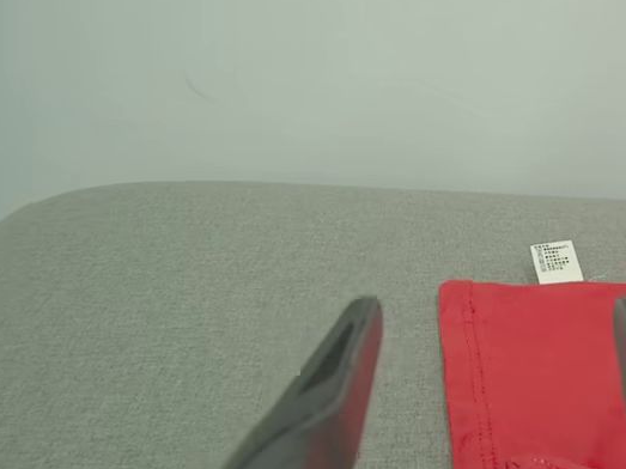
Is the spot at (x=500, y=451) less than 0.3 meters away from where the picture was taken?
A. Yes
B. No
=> A.
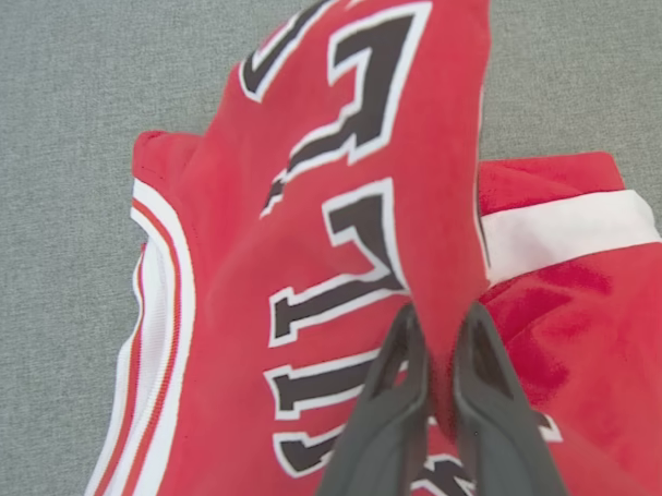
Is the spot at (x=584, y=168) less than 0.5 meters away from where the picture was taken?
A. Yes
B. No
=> A.
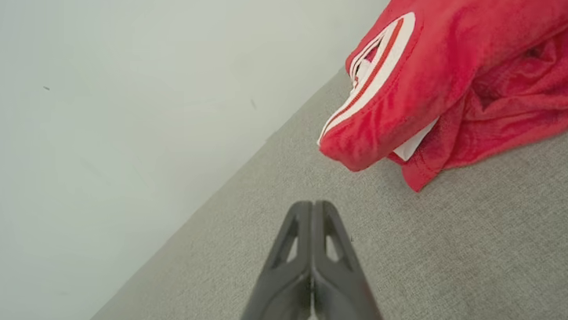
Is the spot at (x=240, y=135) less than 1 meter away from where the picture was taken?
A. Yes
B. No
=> A.
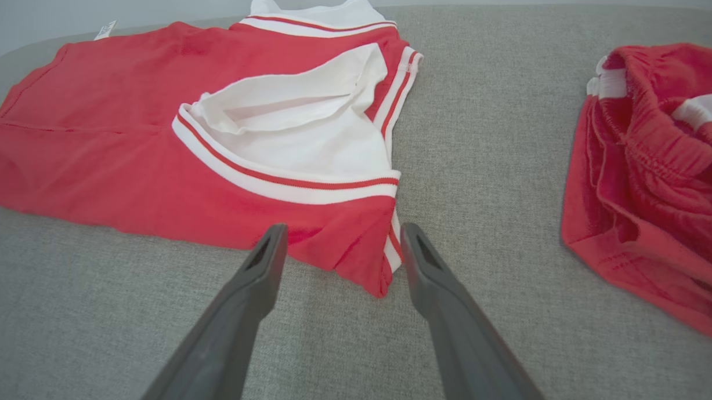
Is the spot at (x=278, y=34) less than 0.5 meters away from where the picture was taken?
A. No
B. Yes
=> B.
